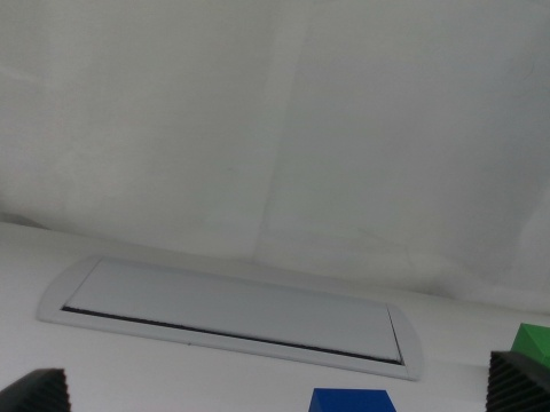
(1) Pixel x=230, y=48 to the grey-rimmed panel near x=236, y=315, how far (cm)? Answer in a sentence.
Solution: My estimate is 24.9 centimeters.
(2) Pixel x=542, y=318 to pixel x=42, y=361, how far (cm)? Answer in a sentence.
Solution: My estimate is 51.3 centimeters.
(3) Pixel x=37, y=216 to pixel x=65, y=342, how far (cm)? Answer in a sentence.
Solution: My estimate is 22.0 centimeters.
(4) Pixel x=511, y=103 to pixel x=132, y=142, how far (cm)? Answer in a sentence.
Solution: My estimate is 37.9 centimeters.
